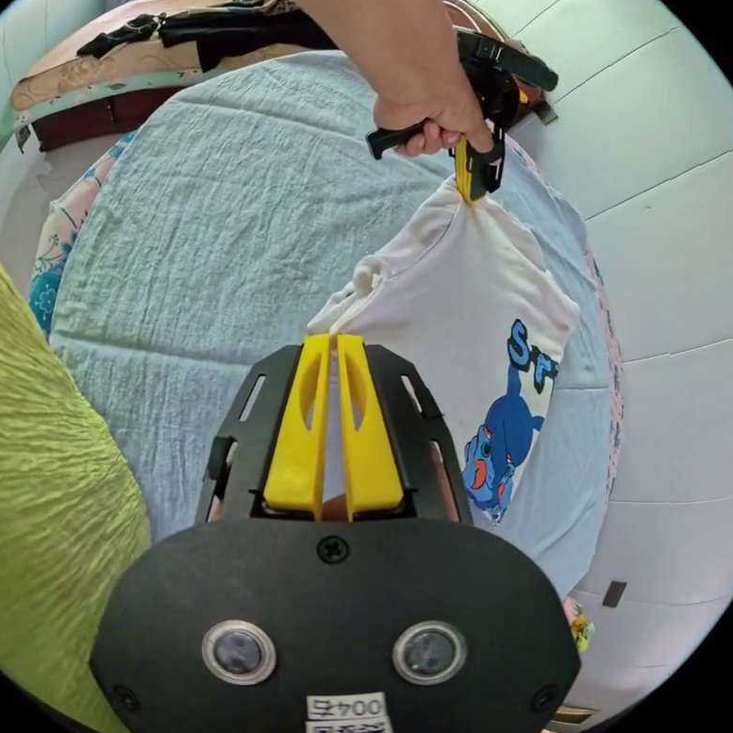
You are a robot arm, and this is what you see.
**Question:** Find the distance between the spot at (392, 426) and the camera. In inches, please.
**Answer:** 3.1 inches or so.

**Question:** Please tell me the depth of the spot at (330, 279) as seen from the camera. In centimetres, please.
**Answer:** Roughly 21.4 centimetres.

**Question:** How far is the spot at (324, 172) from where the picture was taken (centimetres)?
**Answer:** Maybe 22.5 centimetres.

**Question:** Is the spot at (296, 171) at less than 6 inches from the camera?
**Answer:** Nope

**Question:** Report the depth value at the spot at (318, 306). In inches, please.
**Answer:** Approximately 8.1 inches.

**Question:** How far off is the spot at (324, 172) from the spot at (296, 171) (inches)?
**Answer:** Approximately 1.3 inches.

